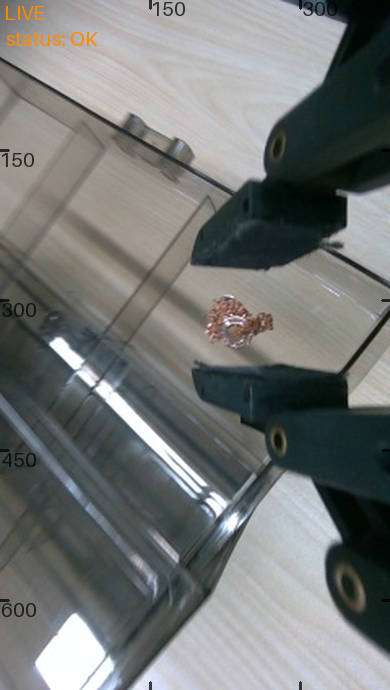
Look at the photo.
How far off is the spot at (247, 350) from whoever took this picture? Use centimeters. 20.1 centimeters.
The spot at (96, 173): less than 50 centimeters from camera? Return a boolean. true
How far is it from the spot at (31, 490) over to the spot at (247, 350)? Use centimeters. My estimate is 17.5 centimeters.
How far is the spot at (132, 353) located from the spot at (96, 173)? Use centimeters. Around 13.4 centimeters, point to point.
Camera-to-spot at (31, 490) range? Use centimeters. About 23.9 centimeters from the camera.
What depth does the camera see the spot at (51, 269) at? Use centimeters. It's 25.8 centimeters away.
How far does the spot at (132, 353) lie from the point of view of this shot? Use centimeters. The camera is 22.7 centimeters from the spot at (132, 353).
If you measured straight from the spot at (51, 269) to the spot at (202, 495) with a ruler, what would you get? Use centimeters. Approximately 18.7 centimeters.
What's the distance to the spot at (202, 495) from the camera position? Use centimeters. 20.2 centimeters.
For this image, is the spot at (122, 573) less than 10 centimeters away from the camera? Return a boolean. false
